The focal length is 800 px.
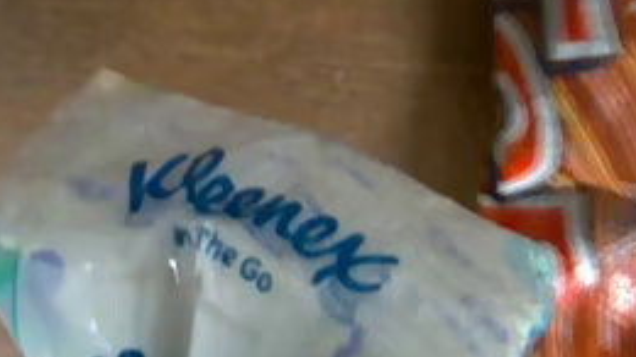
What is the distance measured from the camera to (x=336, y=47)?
6.13 inches

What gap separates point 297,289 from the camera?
7.1 centimetres

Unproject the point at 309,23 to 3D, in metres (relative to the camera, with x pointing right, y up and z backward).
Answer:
(-0.002, 0.030, -0.154)

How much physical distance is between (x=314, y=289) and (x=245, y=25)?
9.3 centimetres

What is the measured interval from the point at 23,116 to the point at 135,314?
10.3 cm

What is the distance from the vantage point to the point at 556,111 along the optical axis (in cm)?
13.0

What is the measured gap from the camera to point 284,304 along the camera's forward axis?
0.232 feet

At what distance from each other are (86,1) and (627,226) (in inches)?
4.22

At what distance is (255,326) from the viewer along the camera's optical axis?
0.231 ft

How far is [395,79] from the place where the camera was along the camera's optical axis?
0.158 m

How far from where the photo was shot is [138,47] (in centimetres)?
15.6

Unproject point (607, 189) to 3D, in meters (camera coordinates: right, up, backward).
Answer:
(0.047, -0.002, -0.133)

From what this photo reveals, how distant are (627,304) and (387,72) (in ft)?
0.201

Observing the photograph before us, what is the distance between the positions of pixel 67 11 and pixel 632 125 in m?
0.105

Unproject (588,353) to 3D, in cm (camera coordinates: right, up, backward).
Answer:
(4.8, -3.2, -14.6)

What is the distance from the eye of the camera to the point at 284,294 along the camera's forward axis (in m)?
0.071

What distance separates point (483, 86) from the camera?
6.23 inches
